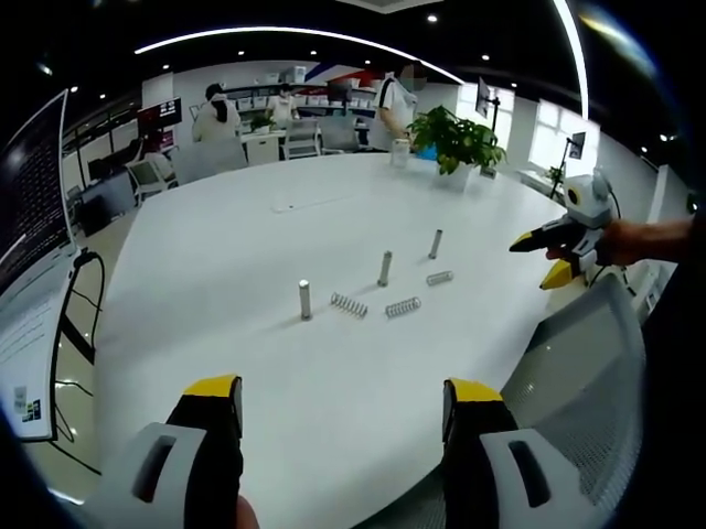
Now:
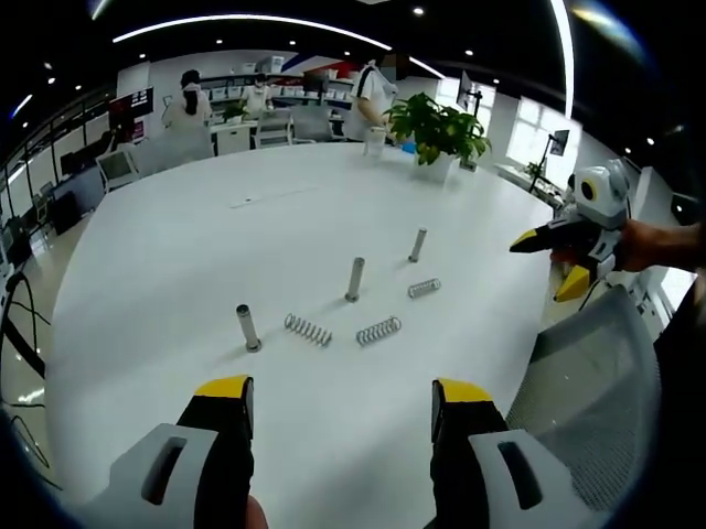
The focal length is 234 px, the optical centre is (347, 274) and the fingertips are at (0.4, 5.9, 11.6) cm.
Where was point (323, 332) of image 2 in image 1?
[361, 306]
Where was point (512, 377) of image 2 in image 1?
[513, 359]
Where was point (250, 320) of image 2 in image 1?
[308, 293]
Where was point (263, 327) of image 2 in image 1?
[314, 302]
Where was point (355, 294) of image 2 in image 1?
[385, 281]
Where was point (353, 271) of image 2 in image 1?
[383, 262]
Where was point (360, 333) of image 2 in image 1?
[388, 308]
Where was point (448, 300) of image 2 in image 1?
[460, 288]
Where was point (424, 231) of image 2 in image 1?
[440, 232]
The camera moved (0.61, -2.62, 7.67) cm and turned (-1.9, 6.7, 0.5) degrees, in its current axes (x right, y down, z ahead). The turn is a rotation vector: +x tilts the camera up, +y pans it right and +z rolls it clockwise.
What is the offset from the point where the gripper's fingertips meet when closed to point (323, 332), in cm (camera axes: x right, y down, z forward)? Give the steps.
Match in image 1: (361, 306)
Lens distortion: small
Without the rotation = (361, 306) rotated by (1.9, -6.7, -0.5) degrees = (334, 298)
Parallax in y = 298 - 332 = -34 px
Pixels from centre = 298 - 274 = 24 px
Depth = (focal length · move down - pixels from centre · move ahead) / parallax = (234 · (-2.62) - 24 · 7.67) / (-34) = (-613.08 - 184.08) / (-34) = -797.16 / (-34) = 23.4 cm
Right of the camera = (x - centre x) · depth / focal length = (323 - 347) · 23.4 / 234 = -2.4 cm
Down from the camera = (y - centre y) · depth / focal length = (332 - 274) · 23.4 / 234 = 5.8 cm
Offset = (right, down, depth) - fingertips = (-2.4, 5.8, 23.4) - (0.4, 5.9, 11.6) = (-2.8, -0.1, 11.8) cm
Would the fingertips close on that exact spot? no
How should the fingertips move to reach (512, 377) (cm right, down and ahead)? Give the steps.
Match in image 1: (513, 359)
Lens distortion: too large to triangulate
Estimated depth ≈ 21.0 cm
Right of the camera ≈ 20.0 cm
Down from the camera ≈ 12.4 cm
Offset = (right, down, depth) - fingertips = (20.0, 12.4, 21.0) - (0.4, 5.9, 11.6) = (19.6, 6.5, 9.4) cm
Would the fingertips close on that exact spot? no
